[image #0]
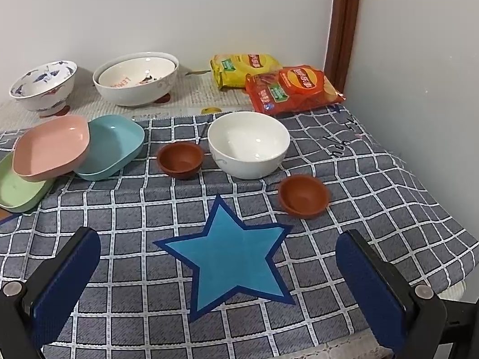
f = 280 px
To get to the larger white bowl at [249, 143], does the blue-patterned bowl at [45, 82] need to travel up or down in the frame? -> down
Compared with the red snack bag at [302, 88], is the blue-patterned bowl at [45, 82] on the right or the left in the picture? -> left
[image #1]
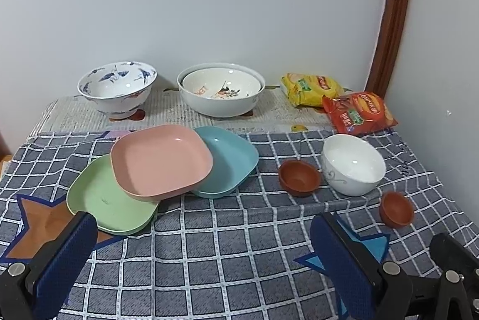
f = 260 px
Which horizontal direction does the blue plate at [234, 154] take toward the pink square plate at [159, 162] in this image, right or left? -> left
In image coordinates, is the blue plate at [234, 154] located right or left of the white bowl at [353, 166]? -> left
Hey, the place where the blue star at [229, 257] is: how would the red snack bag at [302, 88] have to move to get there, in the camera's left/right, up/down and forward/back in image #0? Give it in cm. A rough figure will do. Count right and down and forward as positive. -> [-16, 25, -22]
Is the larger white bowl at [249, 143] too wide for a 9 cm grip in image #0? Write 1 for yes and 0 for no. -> 1
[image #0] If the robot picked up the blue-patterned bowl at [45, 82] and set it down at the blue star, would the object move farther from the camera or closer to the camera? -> closer
